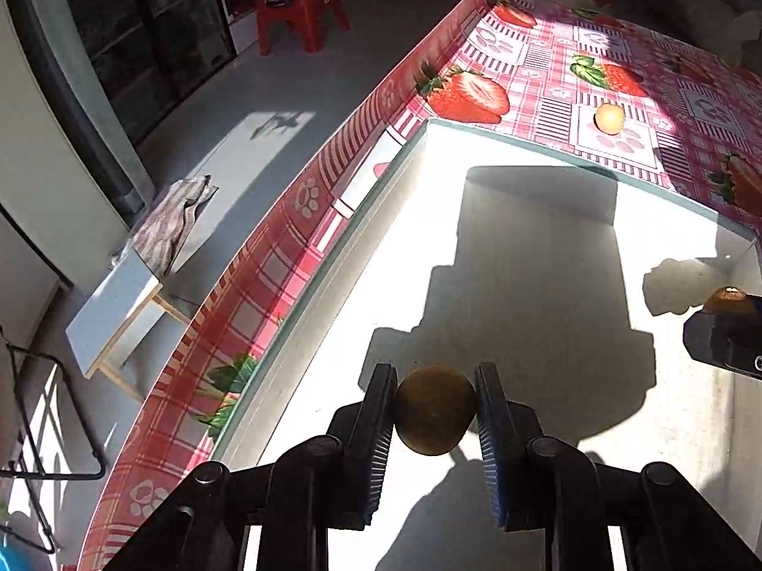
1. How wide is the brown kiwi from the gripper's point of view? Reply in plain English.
The physical width of the brown kiwi comes out to 24 mm.
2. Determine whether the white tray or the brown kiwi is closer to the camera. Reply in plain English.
Of the white tray and the brown kiwi, nearest the camera position is the brown kiwi.
